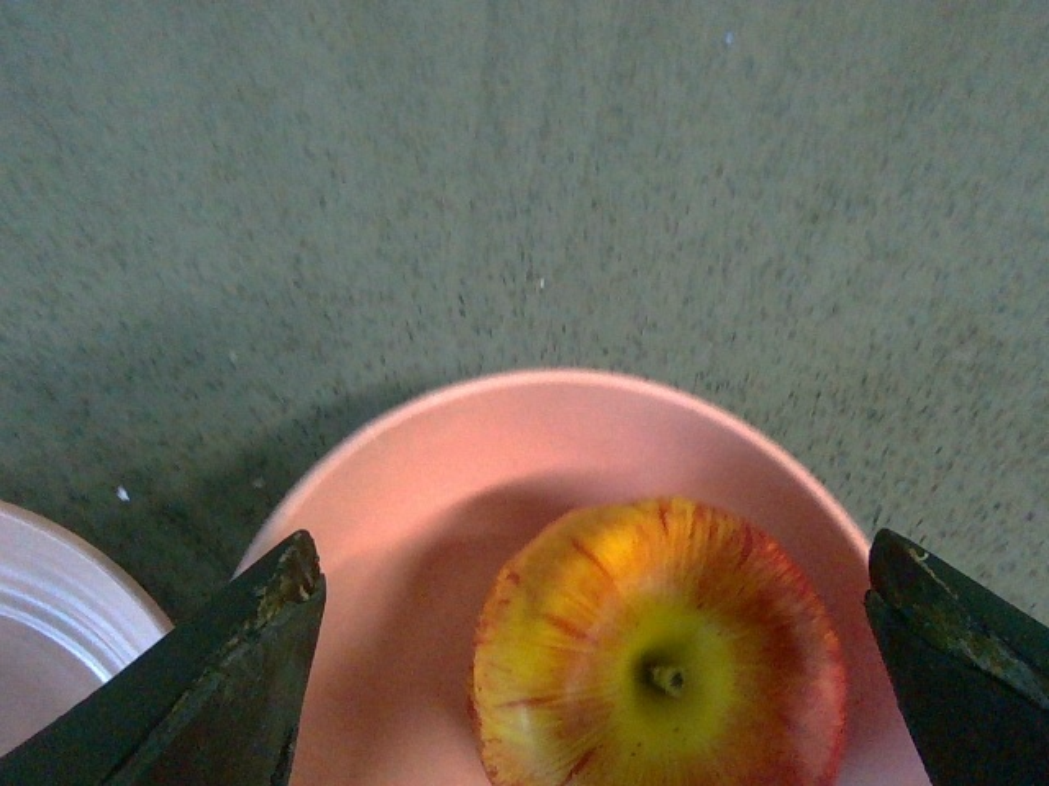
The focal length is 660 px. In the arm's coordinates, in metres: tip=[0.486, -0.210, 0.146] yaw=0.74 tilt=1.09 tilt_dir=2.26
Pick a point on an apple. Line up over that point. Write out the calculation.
Apple: pixel (659, 647)
Spot straight below the gripper: (561, 573)
Error right in the picture: about 0.016 m
Error up in the picture: about -0.012 m
Picture right, in the arm's axes = (cos(yaw), sin(yaw)) = (cos(0.74), sin(0.74)) = (0.738, 0.674)
Picture up, in the arm's axes = (-sin(yaw), cos(yaw)) = (-0.674, 0.738)
Move = error right * picture right + error up * picture up = 0.016 * (0.738, 0.674) + (-0.012) * (-0.674, 0.738) = (0.020, 0.002) m
Goal = tip + move = (0.486, -0.210) + (0.020, 0.002) = (0.506, -0.208) m
Distance to move = sqrt(0.020^2 + 0.002^2) = 0.02010 m
Already lined up (within 0.02 m)? 0.02010 >= 0.02, so no
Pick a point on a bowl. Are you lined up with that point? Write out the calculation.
Bowl: pixel (412, 510)
Spot straight below the gripper: (561, 573)
Error right in the picture: about -0.029 m
Error up in the picture: about 0.022 m
Picture right, in the arm's axes = (cos(yaw), sin(yaw)) = (cos(0.74), sin(0.74)) = (0.738, 0.674)
Picture up, in the arm's axes = (-sin(yaw), cos(yaw)) = (-0.674, 0.738)
Move = error right * picture right + error up * picture up = -0.029 * (0.738, 0.674) + 0.022 * (-0.674, 0.738) = (-0.036, -0.003) m
Goal = tip + move = (0.486, -0.210) + (-0.036, -0.003) = (0.450, -0.213) m
Distance to move = sqrt((-0.036)^2 + (-0.003)^2) = 0.036 m
Lined up (within 0.02 m)? 0.036 >= 0.02, so no
